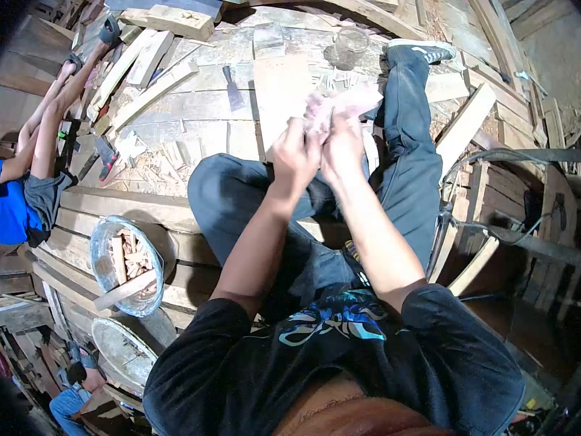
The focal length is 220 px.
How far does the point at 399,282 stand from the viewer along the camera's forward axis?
0.32 metres

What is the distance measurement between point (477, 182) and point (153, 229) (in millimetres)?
1089

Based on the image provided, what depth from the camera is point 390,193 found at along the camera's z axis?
468 millimetres

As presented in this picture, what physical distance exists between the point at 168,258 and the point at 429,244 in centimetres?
65.7

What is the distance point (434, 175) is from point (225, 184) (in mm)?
466

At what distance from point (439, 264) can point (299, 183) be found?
2.252 feet

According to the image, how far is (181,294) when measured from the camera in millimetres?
604

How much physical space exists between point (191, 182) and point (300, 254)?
263 mm

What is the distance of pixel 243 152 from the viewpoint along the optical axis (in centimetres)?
65.9

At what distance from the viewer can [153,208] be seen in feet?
1.81

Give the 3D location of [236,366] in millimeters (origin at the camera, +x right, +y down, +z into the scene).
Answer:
(-61, 163, 200)

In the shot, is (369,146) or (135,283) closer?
(135,283)

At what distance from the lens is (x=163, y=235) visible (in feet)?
1.77

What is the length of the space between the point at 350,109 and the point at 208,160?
0.27 meters

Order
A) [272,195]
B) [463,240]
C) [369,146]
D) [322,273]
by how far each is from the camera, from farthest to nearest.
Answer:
[463,240] → [369,146] → [322,273] → [272,195]

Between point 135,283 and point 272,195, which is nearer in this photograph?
point 272,195

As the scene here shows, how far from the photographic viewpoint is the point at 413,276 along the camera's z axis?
1.036ft

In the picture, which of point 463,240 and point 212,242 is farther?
point 463,240

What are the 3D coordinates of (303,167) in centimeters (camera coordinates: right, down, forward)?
(2.0, -7.5, 32.6)

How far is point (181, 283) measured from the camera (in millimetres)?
598

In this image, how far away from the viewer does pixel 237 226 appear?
0.42m

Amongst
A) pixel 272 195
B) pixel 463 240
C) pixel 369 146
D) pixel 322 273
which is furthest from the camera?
pixel 463 240

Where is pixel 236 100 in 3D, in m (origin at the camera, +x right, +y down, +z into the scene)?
(-0.176, -0.372, 0.626)
